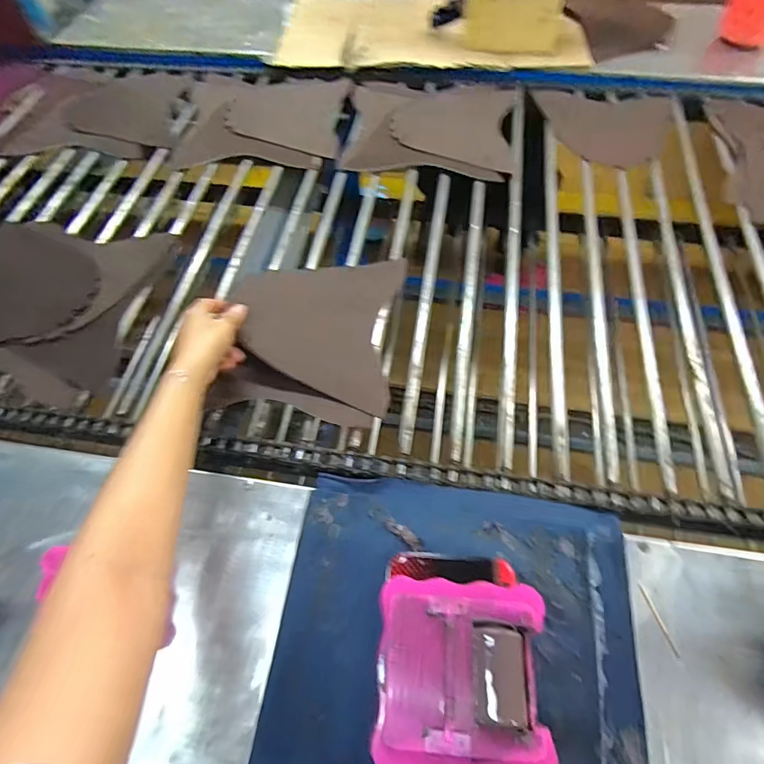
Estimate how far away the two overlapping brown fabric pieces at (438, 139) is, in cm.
85.0
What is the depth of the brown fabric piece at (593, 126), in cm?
84.8
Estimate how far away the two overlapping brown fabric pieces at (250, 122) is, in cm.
88.4
